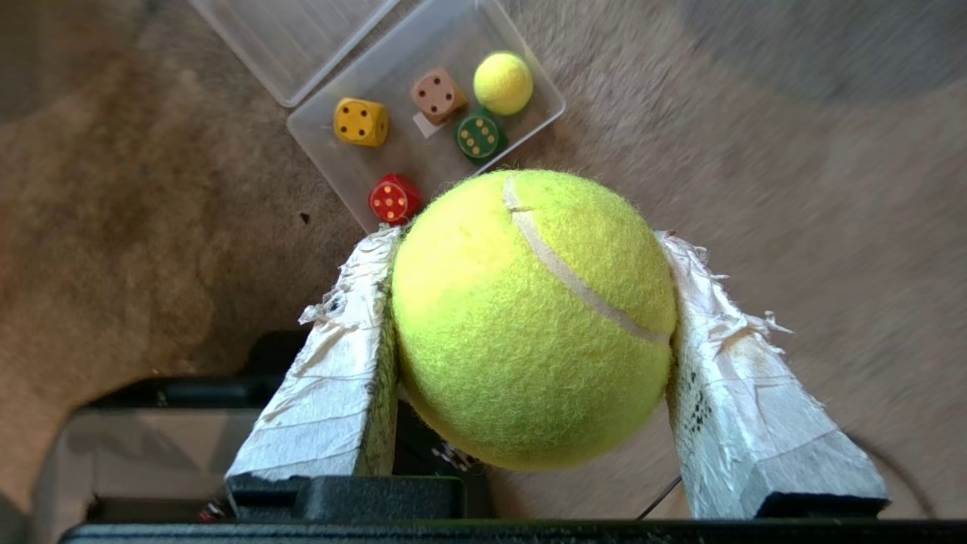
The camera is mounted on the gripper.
Width-wise, the green die near column 481, row 140 comes in at 1.9 inches.
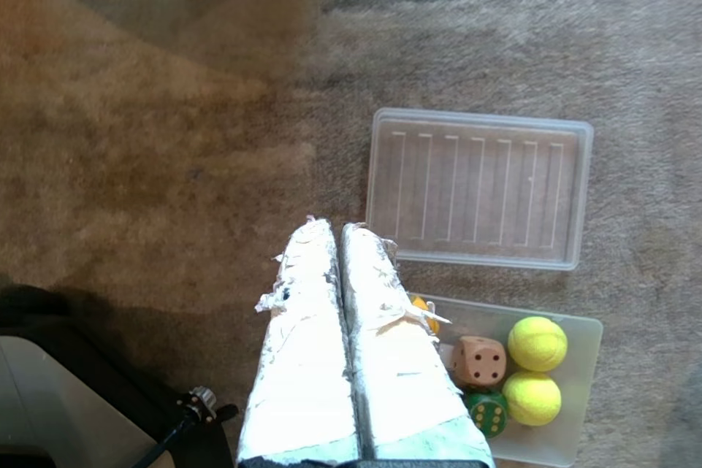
Width-wise, the lid near column 477, row 176 comes in at 7.3 inches.
